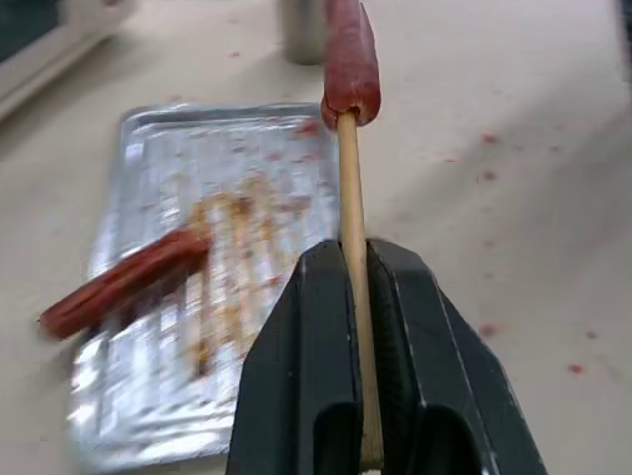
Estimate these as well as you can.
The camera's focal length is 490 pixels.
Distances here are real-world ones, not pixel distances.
The distance separating point 117,69 and point 610,82 is roughly 37.9 cm.
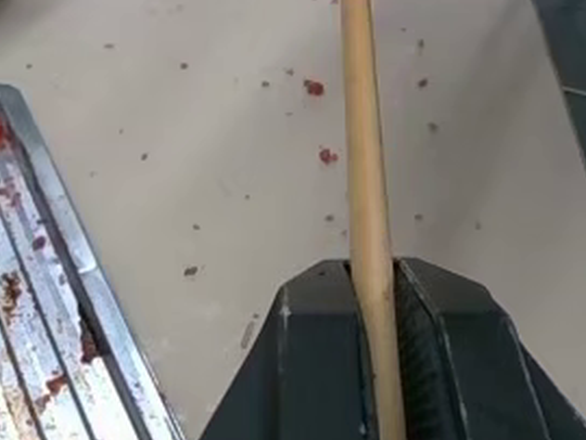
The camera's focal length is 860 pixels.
The distance separating point 517,261 and point 118,107 is roughly 15.8 cm.
